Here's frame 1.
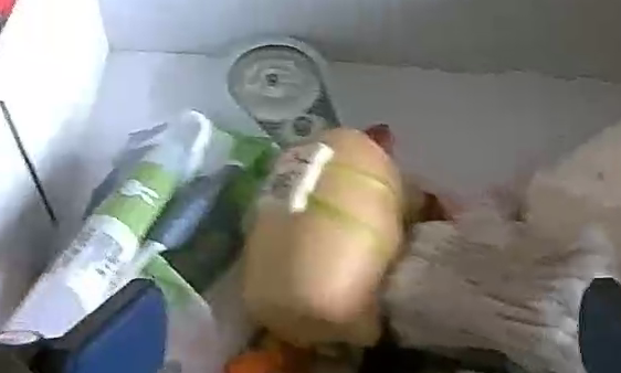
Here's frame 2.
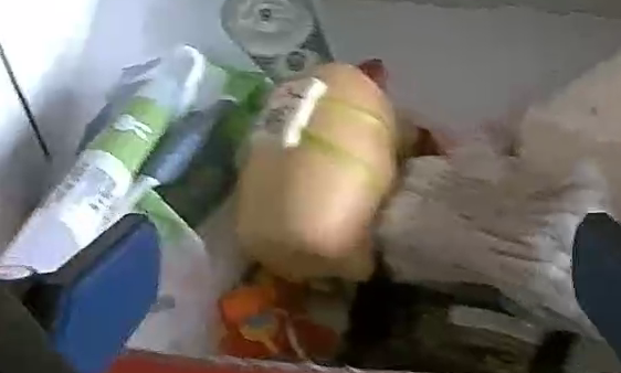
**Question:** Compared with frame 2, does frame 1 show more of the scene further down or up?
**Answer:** Up

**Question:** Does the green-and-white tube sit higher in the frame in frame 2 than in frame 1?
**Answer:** Yes

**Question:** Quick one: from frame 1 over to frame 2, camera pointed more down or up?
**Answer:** Down

